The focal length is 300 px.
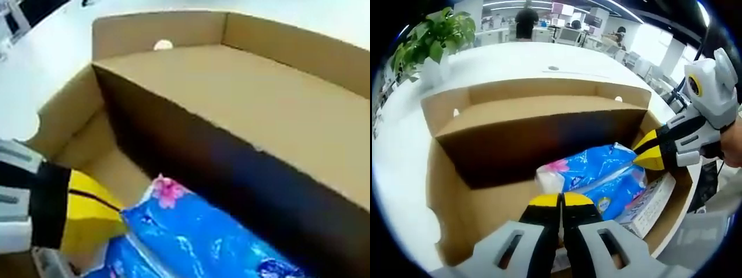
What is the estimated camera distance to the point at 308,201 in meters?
0.103

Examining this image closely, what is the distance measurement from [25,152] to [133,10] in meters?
0.559

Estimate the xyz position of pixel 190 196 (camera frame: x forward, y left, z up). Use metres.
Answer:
(0.172, -0.003, -0.033)

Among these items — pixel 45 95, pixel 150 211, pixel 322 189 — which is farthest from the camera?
pixel 45 95

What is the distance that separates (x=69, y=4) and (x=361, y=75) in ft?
4.781

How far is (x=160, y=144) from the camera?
210mm

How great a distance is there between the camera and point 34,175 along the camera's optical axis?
0.516ft

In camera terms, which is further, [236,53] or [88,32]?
[88,32]

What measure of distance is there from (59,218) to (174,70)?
12.4 centimetres

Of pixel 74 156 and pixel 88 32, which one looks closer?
pixel 74 156

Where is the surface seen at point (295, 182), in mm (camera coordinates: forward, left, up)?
(103, -41, -16)

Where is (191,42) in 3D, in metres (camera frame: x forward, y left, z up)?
(0.298, -0.002, 0.101)

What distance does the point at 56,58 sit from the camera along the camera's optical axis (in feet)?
2.113

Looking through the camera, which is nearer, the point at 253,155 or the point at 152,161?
the point at 253,155

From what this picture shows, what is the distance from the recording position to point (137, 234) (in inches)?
6.35

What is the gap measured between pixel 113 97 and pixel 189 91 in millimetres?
98

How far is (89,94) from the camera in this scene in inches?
9.76

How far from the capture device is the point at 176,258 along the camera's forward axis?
0.459 ft

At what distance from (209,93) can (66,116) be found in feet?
0.457

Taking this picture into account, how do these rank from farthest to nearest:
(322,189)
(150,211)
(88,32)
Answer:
(88,32) > (150,211) > (322,189)

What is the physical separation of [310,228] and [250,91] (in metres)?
0.093

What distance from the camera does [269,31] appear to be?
0.875 ft

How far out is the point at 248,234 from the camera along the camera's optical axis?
0.447 ft
